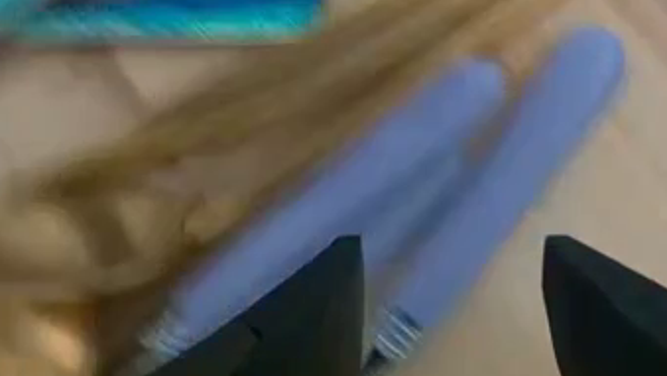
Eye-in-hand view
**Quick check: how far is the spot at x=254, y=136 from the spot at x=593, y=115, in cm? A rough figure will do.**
approximately 8 centimeters

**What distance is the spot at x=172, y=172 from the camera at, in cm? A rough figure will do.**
approximately 15 centimeters

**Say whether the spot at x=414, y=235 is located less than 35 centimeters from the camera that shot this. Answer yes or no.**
yes

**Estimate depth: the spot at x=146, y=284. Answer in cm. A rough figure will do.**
approximately 14 centimeters

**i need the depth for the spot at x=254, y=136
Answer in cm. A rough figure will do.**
approximately 15 centimeters

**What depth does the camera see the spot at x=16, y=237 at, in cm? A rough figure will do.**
approximately 14 centimeters

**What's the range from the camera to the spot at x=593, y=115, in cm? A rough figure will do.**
approximately 15 centimeters

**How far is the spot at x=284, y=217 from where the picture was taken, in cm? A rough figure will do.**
approximately 14 centimeters

